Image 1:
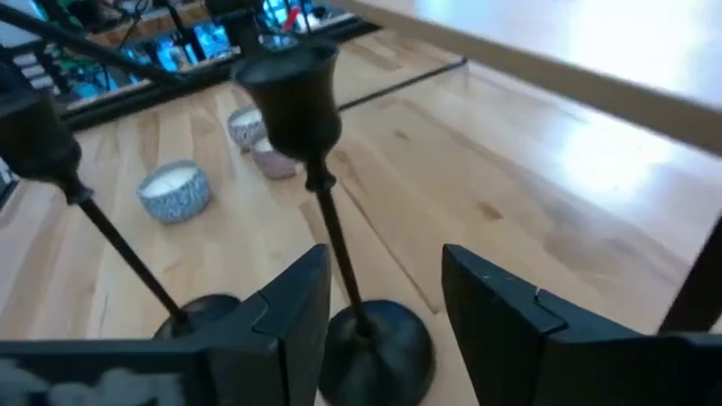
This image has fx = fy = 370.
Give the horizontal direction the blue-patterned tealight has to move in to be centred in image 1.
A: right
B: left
A
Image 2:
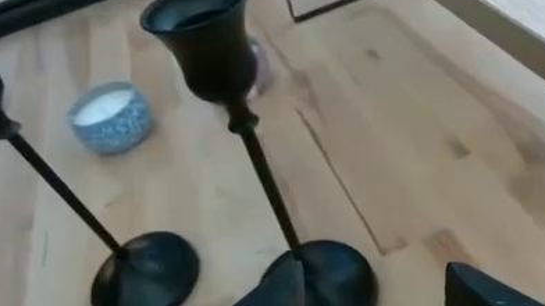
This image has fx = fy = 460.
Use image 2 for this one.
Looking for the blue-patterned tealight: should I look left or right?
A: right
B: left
B
